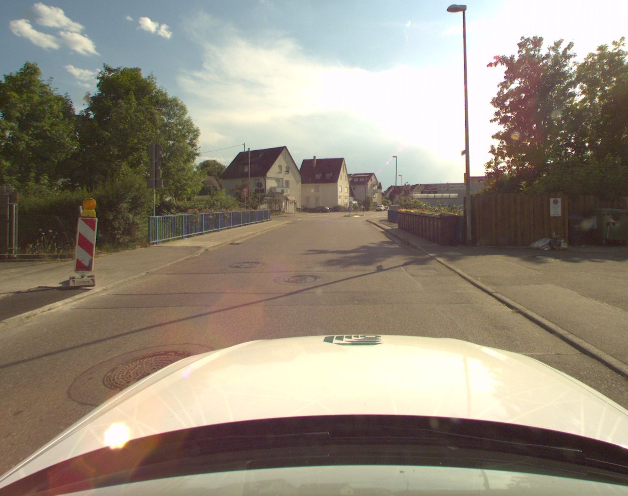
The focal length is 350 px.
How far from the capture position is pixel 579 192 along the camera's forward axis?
12292 millimetres

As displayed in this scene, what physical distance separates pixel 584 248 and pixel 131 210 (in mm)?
15928

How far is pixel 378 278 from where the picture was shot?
749 centimetres

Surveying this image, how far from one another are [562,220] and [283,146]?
5775cm

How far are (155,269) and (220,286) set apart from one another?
9.50 ft

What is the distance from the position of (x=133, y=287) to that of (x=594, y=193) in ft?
50.8

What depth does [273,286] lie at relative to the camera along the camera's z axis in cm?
706

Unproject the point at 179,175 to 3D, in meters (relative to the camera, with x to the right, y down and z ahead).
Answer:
(-9.87, -5.41, 26.73)

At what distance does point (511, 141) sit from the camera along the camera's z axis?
2093 cm

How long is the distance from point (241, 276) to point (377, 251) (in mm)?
5017

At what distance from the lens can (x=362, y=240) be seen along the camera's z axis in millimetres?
14969

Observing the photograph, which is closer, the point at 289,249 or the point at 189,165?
the point at 289,249

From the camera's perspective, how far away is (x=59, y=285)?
7.51 metres

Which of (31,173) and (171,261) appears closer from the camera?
(171,261)

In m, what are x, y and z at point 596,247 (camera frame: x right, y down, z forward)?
(9.80, 0.02, 11.36)

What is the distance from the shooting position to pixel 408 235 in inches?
638

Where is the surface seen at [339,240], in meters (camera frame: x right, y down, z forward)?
(1.16, -0.36, 15.05)

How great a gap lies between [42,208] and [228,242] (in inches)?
244

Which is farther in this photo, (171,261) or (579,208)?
(579,208)

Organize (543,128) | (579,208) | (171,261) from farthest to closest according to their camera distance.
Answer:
(543,128)
(579,208)
(171,261)

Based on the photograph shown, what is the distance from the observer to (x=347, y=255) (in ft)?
34.6

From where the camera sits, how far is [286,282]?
24.6 feet

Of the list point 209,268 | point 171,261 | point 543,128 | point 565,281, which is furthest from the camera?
point 543,128
